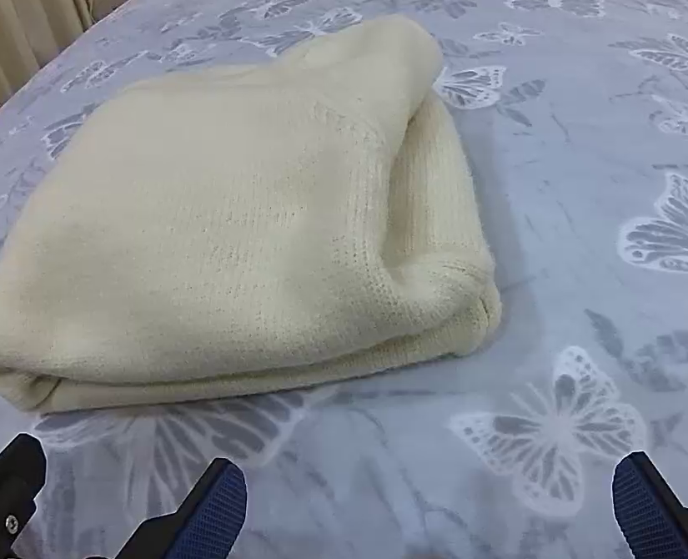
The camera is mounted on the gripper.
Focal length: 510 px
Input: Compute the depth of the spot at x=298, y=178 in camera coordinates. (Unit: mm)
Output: 196 millimetres
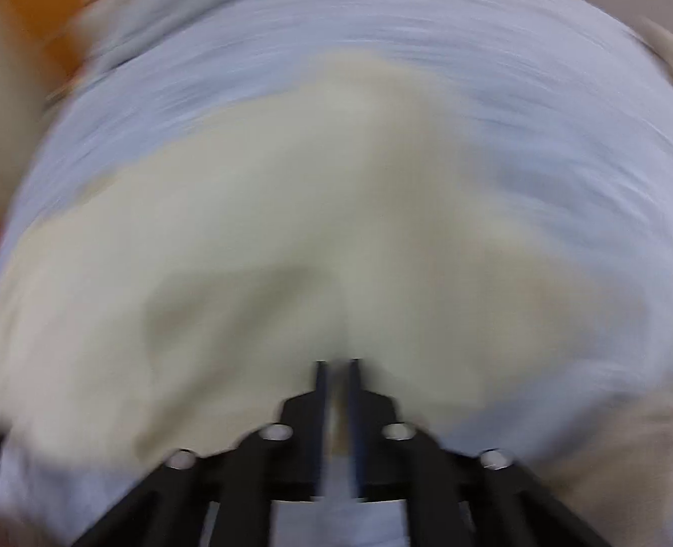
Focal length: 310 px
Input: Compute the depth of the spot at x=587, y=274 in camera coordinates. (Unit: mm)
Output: 128 millimetres
